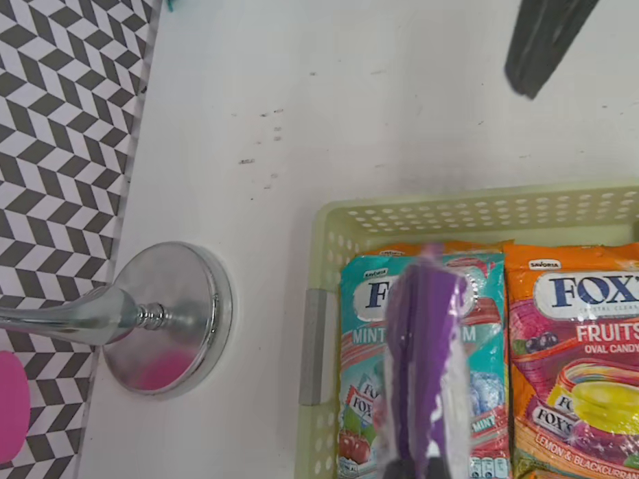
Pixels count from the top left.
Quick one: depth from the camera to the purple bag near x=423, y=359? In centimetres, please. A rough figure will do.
9 centimetres
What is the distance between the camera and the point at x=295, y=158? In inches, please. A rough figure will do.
19 inches
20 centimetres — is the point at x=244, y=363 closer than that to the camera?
no
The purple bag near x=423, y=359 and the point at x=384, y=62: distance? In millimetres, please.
414 millimetres
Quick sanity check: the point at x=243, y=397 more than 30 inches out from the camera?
no
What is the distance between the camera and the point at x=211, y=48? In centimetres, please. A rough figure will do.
55 centimetres
